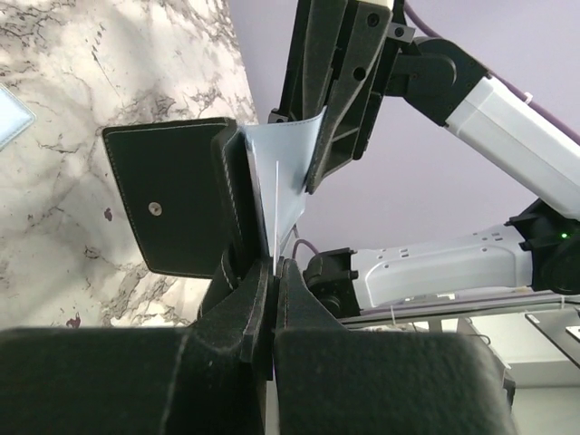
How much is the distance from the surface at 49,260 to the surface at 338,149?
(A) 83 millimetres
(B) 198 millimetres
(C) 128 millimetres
B
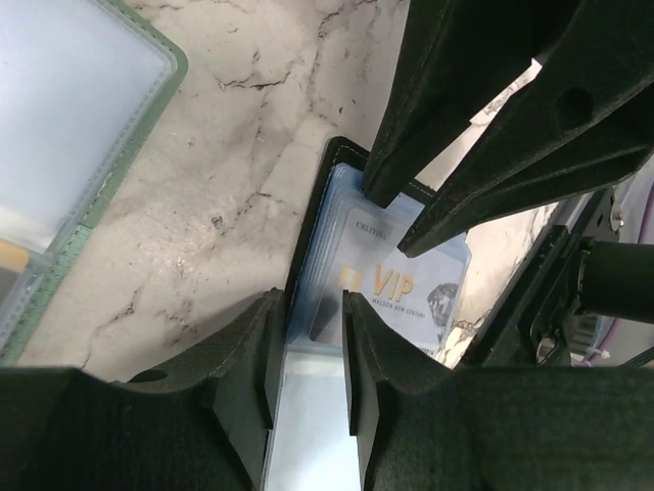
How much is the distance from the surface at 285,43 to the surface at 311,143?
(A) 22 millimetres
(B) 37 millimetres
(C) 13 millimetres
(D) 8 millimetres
B
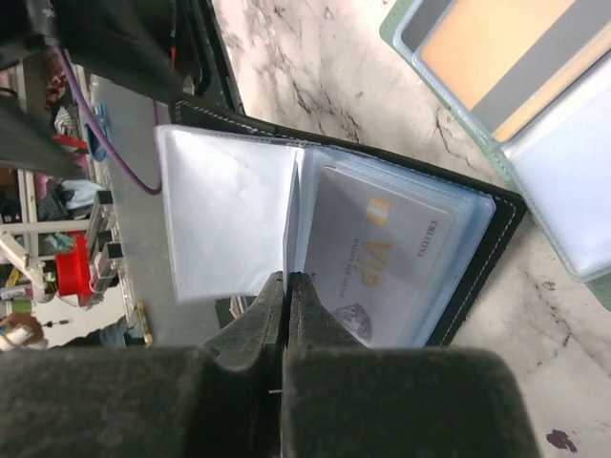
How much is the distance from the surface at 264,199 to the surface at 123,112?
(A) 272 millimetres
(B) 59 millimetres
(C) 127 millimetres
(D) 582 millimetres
D
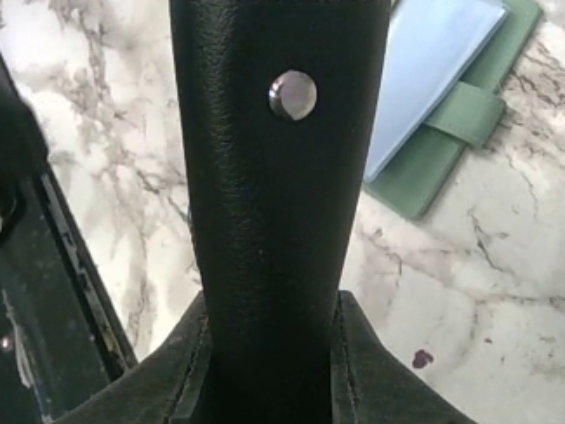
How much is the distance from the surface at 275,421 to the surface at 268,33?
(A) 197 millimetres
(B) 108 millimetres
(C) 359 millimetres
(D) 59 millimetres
D
